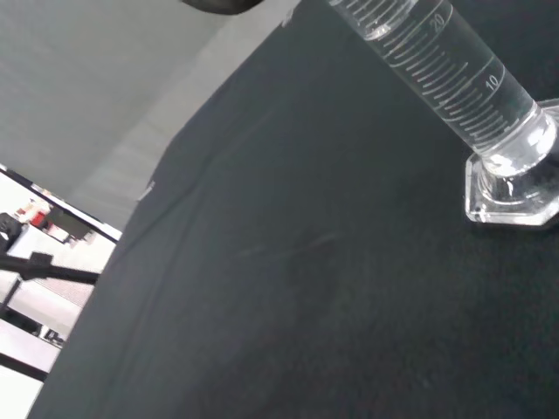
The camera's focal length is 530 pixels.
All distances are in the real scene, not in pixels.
distance from the spot at column 376, row 292 to the spot at column 340, row 373 is roughly 3.8 cm
distance from the spot at column 468, row 345 to the spot at column 533, row 313 is roughly 2.3 cm
distance from the spot at column 72, row 230 to the spot at column 195, row 183 is roughly 478.4 cm
By my estimate, the spot at column 376, row 292 is 23.2 cm from the camera.
